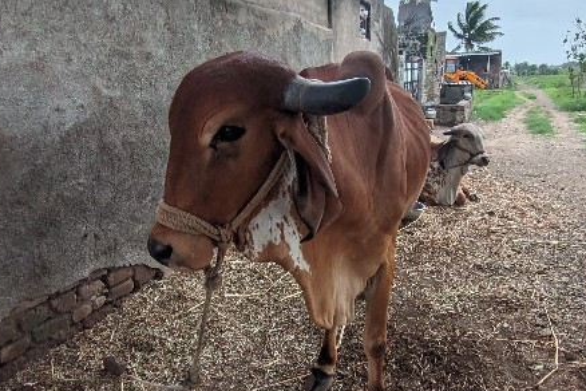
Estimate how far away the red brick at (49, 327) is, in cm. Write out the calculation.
Endpoints: (32, 334), (71, 323)
True size ≈ 23.8 cm
Size in the image = sqrt((71 - 32)^2 + (334 - 323)^2) = 41 px
Focal length ≈ 480 px
Depth = focal length * true size / size in the image = 480 * 23.8 / 41 = 278.6 cm
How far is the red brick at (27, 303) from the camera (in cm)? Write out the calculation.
Endpoints: (11, 312), (46, 296)
True size ≈ 21.7 cm
Size in the image = sqrt((46 - 11)^2 + (312 - 296)^2) = 38 px
Depth = focal length * true size / size in the image = 480 * 21.7 / 38 = 274.1 cm
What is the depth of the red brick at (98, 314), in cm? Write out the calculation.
Endpoints: (82, 329), (113, 301)
True size ≈ 26.7 cm
Size in the image = sqrt((113 - 82)^2 + (329 - 301)^2) = 42 px
Depth = focal length * true size / size in the image = 480 * 26.7 / 42 = 305.1 cm
